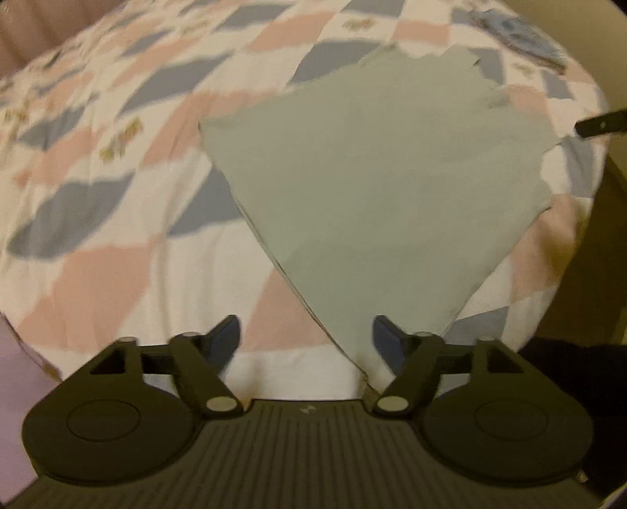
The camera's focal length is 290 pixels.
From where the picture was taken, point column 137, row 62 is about 433 millimeters away.
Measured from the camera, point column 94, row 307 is 256 millimeters away.
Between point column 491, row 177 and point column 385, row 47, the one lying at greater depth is point column 385, row 47.
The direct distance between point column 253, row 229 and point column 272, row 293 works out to 68 millimeters.
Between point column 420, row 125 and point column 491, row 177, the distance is 109 millimeters.
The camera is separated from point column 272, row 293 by 265 millimeters.
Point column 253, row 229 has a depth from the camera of 285 millimeters.
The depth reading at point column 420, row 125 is 321 millimeters.
